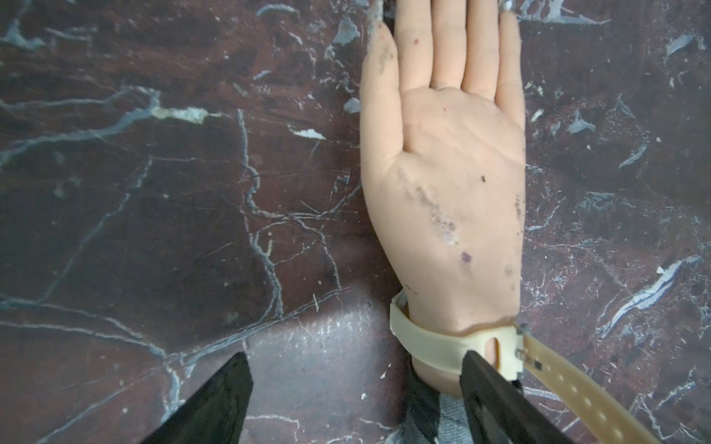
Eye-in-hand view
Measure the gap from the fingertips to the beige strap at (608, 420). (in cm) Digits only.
7.6
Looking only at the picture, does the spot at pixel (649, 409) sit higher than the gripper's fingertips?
no
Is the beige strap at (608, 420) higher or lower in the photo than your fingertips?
lower
